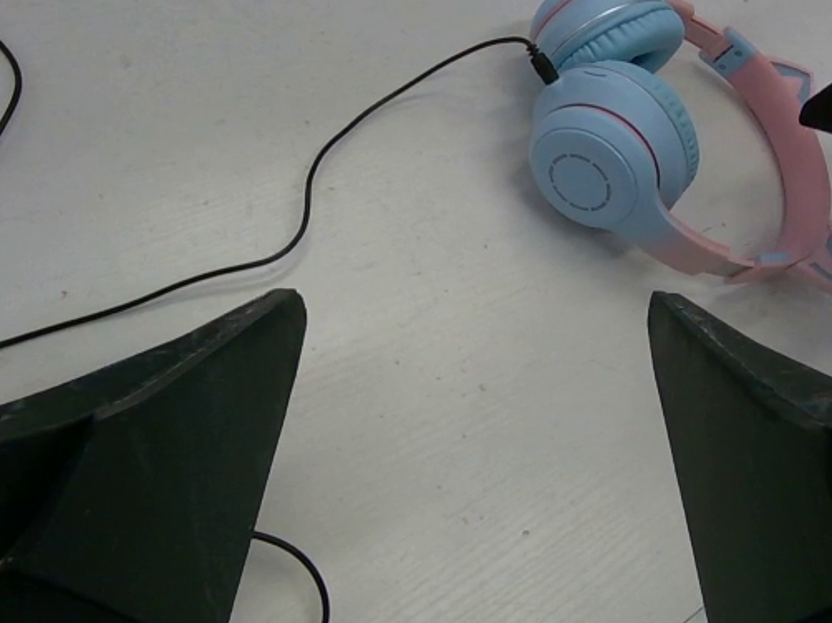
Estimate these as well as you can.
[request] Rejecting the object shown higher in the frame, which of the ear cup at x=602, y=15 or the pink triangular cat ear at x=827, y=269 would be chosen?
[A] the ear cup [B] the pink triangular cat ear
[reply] B
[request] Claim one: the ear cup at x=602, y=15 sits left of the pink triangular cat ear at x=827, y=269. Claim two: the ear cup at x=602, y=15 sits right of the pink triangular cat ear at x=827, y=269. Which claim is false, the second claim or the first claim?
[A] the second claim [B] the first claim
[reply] A
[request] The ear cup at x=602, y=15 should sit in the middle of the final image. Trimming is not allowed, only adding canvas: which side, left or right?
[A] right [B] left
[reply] A
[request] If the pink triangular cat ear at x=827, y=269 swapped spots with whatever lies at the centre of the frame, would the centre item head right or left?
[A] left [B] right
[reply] B
